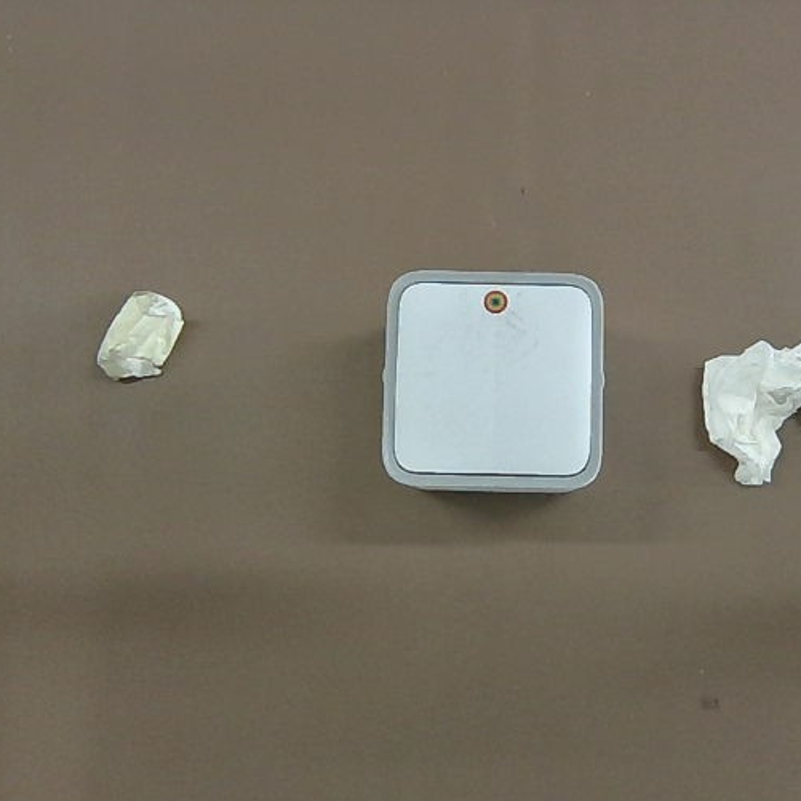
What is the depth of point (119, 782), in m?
0.834
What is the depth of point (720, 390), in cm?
86.1
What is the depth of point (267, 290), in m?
0.890
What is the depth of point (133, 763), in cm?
84.0
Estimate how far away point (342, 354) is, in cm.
88.6
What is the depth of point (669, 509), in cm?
87.3
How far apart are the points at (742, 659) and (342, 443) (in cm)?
35.8
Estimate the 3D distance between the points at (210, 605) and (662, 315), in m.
0.427
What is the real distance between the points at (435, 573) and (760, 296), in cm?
34.4
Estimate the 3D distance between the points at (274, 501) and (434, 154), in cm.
31.3
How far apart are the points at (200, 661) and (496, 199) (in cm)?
43.7
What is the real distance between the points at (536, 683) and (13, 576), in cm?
41.4
